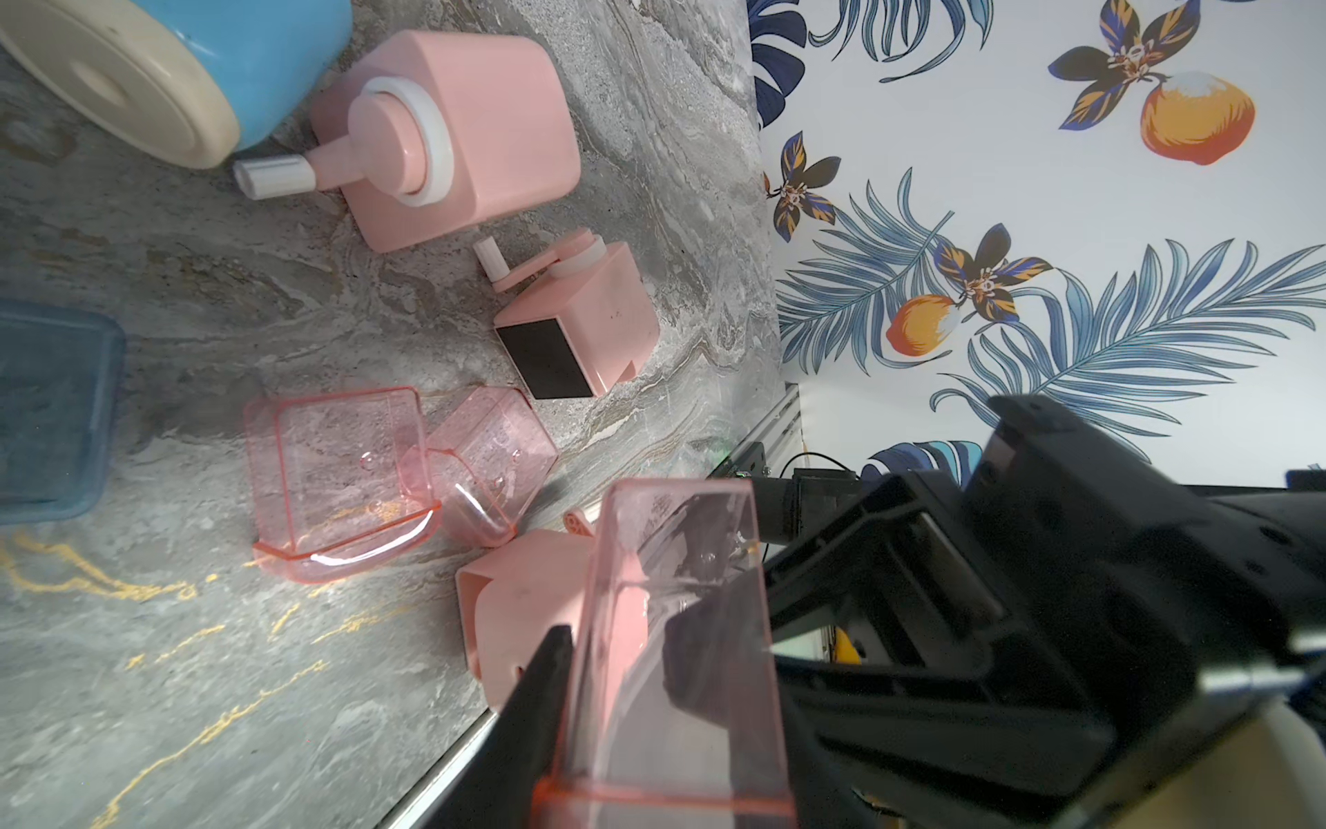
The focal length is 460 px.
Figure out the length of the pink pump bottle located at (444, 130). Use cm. Approximately 11.3 centimeters.
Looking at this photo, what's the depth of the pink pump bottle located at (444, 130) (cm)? Approximately 14.3 centimeters.
